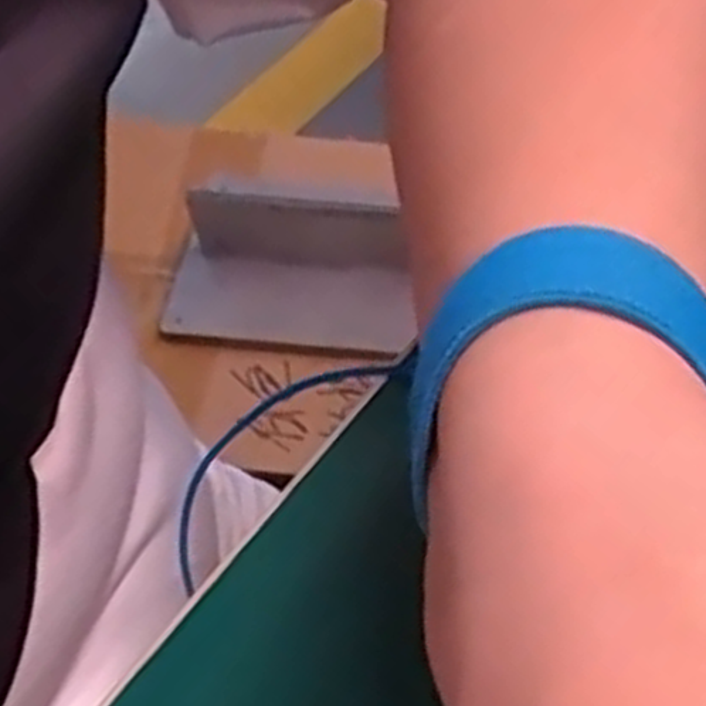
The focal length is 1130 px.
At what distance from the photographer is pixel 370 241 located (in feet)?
2.469

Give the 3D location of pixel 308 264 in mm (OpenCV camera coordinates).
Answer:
(-26, -55, 770)

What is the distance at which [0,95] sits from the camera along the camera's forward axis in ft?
0.624

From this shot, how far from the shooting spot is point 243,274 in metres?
0.780

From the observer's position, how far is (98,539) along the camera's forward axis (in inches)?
10.94

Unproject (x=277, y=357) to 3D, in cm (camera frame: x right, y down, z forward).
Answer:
(-4.6, 0.6, 75.4)

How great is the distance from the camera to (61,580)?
0.265 m

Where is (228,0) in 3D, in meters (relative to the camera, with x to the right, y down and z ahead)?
(-0.027, -0.082, 0.292)

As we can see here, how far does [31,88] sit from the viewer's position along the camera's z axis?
0.636 feet

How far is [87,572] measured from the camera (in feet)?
0.898

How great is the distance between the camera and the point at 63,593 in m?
0.265

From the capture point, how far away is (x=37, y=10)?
0.633 ft
